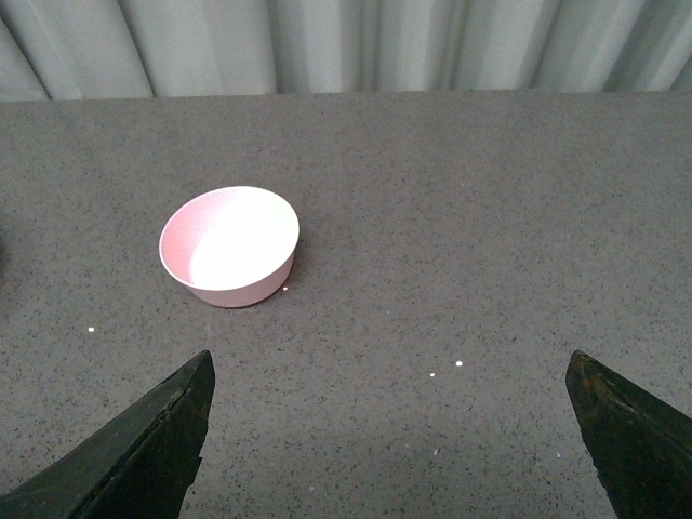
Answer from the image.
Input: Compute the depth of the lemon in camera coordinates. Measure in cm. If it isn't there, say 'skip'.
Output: skip
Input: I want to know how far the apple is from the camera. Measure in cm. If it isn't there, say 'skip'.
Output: skip
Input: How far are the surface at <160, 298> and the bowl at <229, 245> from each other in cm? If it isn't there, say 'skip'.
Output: 8.2 centimeters
